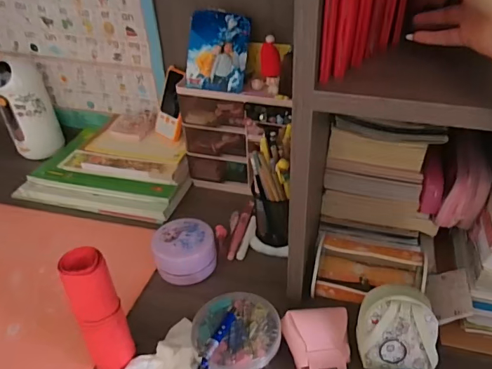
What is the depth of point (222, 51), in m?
0.628
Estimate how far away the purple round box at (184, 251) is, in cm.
58.9
